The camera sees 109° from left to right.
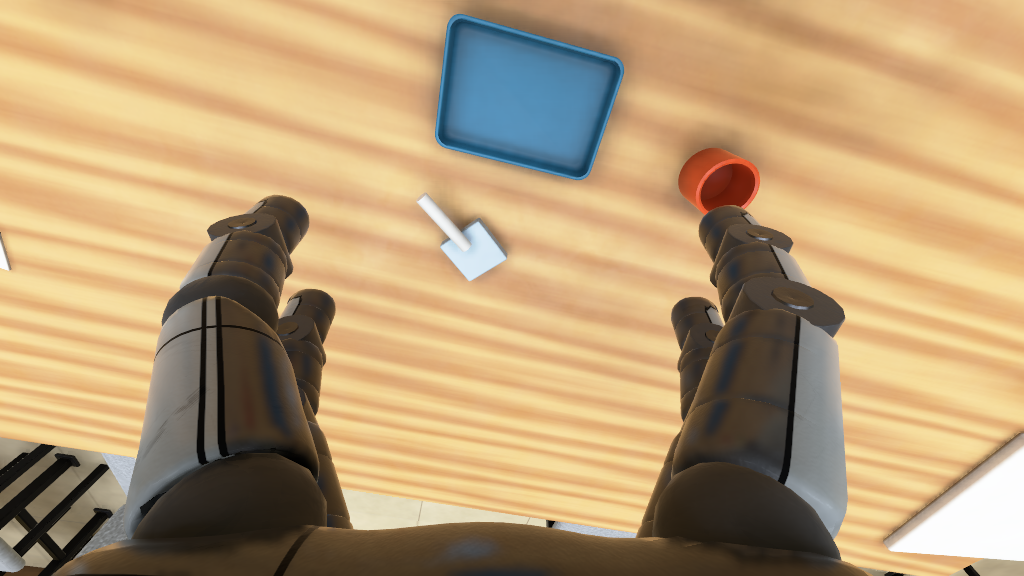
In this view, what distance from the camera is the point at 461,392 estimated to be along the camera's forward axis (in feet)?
1.574

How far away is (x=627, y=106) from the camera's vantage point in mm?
299

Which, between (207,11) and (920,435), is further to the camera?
(920,435)

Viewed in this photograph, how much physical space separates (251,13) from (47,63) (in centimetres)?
18.0

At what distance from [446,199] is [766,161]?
0.927ft

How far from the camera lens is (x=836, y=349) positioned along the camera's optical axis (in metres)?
0.064

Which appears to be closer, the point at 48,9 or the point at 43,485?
the point at 48,9

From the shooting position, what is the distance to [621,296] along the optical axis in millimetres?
395

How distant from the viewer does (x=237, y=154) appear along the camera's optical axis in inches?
12.90

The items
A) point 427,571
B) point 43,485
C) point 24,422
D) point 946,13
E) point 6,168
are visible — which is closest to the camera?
point 427,571

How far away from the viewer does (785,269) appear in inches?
3.34

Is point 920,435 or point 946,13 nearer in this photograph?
point 946,13

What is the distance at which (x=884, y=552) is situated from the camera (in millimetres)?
669

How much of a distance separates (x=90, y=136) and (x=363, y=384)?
0.348m

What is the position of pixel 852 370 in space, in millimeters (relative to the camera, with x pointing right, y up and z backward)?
(406, -98, -441)

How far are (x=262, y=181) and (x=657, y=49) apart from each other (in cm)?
35.4

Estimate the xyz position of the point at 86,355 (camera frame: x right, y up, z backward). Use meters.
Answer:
(-0.533, -0.085, -0.463)

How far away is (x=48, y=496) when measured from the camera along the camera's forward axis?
2076 mm

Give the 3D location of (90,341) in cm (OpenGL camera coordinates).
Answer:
(-51.3, -6.5, -45.0)

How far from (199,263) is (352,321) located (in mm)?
361

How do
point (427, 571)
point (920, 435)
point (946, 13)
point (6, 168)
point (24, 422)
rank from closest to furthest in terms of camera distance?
point (427, 571)
point (946, 13)
point (6, 168)
point (920, 435)
point (24, 422)

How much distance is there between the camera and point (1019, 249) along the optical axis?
35.5 centimetres

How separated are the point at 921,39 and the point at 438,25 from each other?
354 mm
